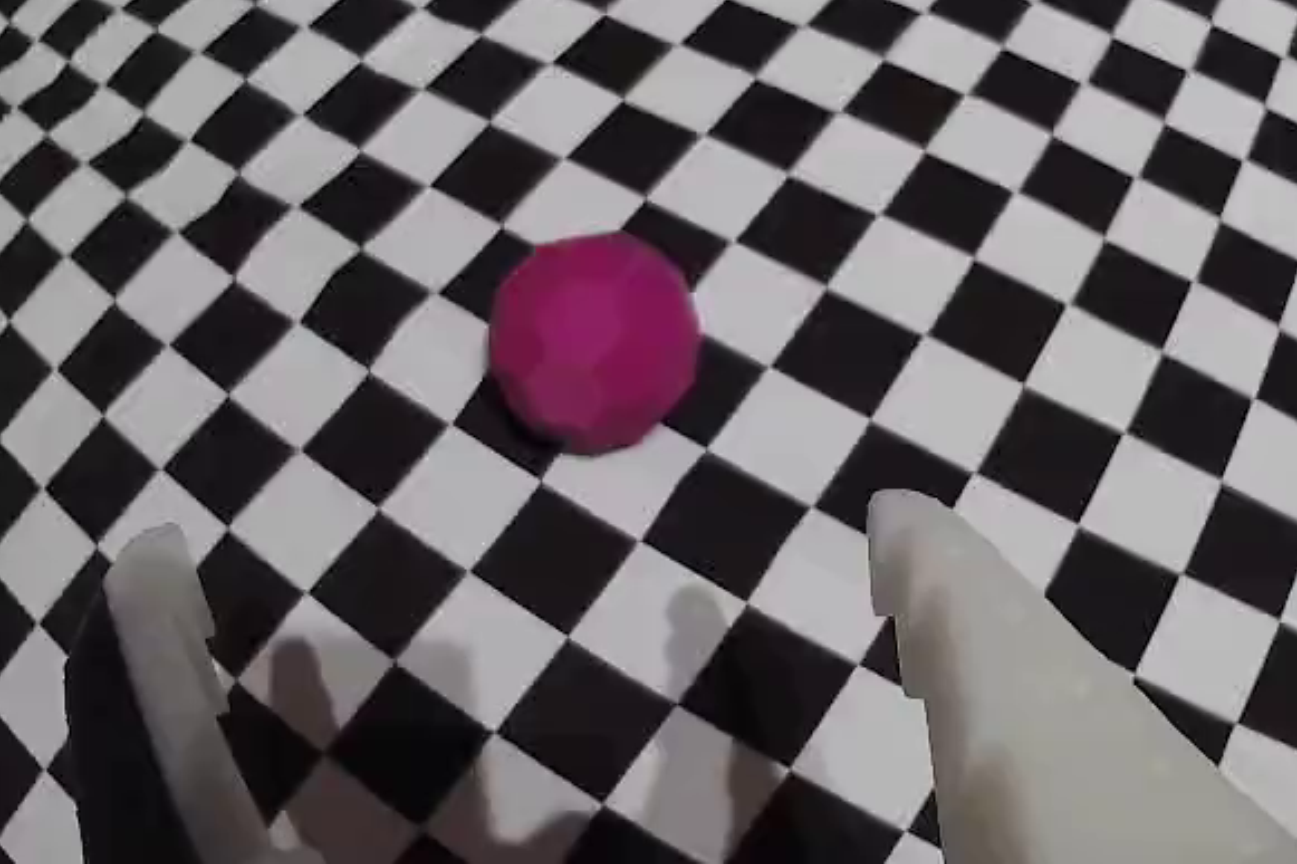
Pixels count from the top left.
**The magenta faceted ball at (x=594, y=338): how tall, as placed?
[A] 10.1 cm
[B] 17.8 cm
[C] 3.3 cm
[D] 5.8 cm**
[C]

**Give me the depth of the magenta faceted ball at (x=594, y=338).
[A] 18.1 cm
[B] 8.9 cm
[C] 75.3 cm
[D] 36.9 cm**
[A]

